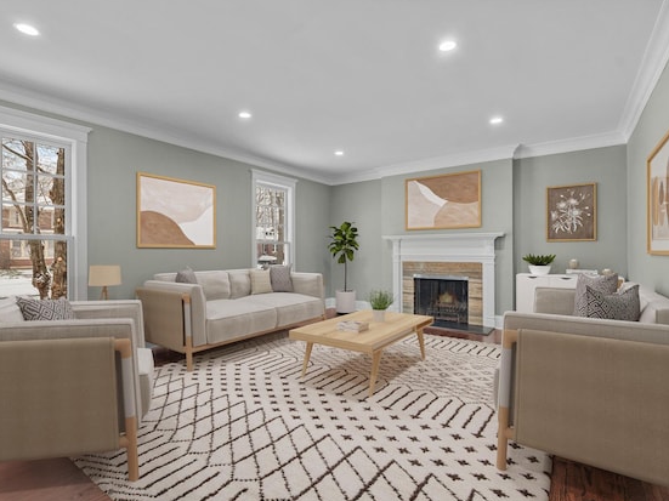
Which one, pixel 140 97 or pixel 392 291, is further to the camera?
pixel 392 291

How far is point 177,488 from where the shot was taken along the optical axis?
1659mm

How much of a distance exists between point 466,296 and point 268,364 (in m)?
3.34

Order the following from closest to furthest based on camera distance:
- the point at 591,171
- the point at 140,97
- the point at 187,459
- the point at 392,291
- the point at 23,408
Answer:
the point at 23,408
the point at 187,459
the point at 140,97
the point at 591,171
the point at 392,291

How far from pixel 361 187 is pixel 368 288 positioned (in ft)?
6.28

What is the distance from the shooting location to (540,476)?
182 centimetres

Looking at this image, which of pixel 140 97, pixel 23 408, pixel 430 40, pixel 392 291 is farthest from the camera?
pixel 392 291

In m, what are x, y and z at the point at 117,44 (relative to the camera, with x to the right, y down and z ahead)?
(-1.56, -1.48, 2.54)

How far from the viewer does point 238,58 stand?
9.13 ft

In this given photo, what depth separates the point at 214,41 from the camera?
2551 mm

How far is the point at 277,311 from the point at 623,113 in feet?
14.2

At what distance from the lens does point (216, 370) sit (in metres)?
3.29

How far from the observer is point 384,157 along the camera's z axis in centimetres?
572

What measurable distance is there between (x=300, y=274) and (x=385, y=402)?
9.08ft

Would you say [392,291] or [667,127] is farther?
[392,291]

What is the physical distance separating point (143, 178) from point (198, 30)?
2310mm

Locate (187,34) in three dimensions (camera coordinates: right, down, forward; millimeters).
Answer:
(-1015, -1489, 2454)

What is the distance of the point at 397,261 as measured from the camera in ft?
20.0

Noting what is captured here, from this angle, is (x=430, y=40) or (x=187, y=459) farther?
(x=430, y=40)

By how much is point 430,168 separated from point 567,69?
285cm

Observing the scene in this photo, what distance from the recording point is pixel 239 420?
2338mm

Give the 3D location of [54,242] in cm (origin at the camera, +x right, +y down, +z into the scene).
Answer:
(-286, -9, 358)

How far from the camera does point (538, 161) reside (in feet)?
16.9
